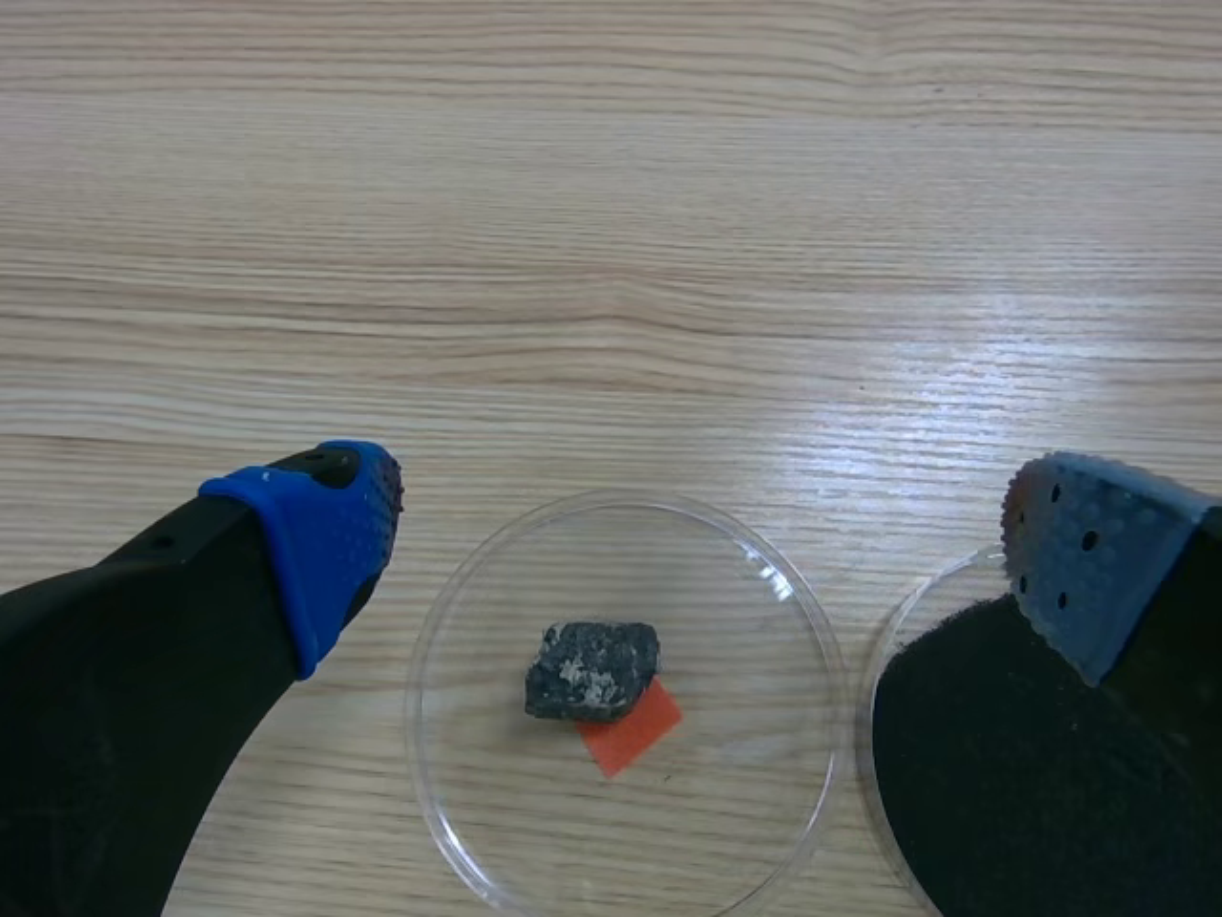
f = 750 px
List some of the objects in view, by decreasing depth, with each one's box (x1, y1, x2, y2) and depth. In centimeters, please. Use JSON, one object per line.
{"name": "clear petri dish", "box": [855, 544, 1010, 915], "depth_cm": 17.0}
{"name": "clear petri dish", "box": [407, 491, 848, 917], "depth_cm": 15.6}
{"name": "black powder", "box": [873, 596, 1222, 917], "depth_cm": 15.4}
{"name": "dark gray rock", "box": [525, 623, 659, 722], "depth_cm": 14.5}

